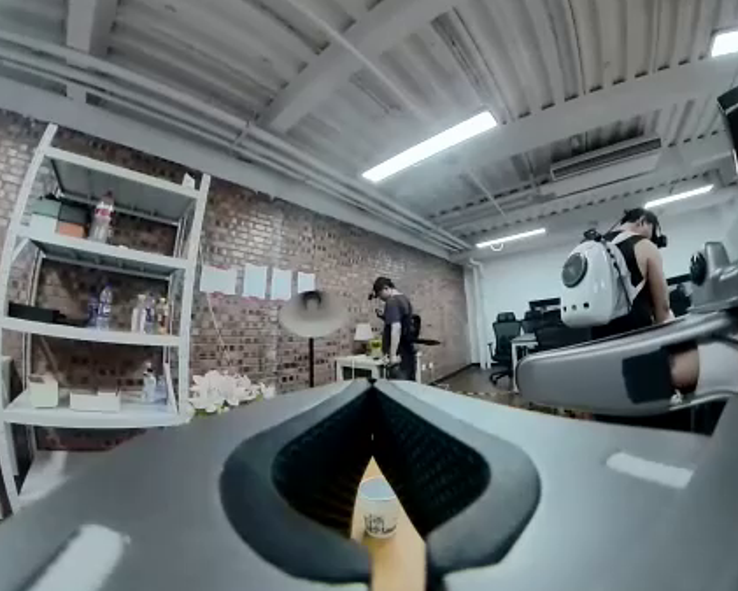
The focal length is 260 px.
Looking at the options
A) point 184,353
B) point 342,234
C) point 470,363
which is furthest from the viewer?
point 470,363

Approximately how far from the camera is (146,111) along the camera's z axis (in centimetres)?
121.6

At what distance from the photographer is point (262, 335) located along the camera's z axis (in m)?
2.18

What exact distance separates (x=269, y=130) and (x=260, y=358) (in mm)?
1916

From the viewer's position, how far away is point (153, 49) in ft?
3.42

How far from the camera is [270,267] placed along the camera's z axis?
90.21 inches

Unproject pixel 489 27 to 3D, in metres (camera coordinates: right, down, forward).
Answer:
(0.841, -1.756, 1.125)

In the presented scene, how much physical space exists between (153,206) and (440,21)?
2.26m

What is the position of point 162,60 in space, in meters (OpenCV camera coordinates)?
(-1.555, -1.663, 1.153)

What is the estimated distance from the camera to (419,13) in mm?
894

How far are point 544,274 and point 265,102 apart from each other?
498.0 cm

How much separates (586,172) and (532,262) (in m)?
2.39

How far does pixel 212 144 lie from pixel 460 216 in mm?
3457

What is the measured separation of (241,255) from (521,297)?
4.68 metres

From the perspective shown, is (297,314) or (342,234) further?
(342,234)

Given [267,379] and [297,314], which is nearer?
[297,314]

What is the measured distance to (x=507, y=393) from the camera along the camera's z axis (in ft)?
11.20

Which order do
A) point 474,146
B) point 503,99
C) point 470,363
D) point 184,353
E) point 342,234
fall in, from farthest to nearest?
point 470,363 → point 342,234 → point 474,146 → point 503,99 → point 184,353

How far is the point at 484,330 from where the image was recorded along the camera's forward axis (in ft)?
16.66

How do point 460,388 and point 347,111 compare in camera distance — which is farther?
point 460,388

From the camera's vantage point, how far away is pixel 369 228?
3.39 m

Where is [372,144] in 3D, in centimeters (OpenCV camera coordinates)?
(4.0, -155.5, 244.3)

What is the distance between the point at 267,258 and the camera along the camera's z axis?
2.26 m
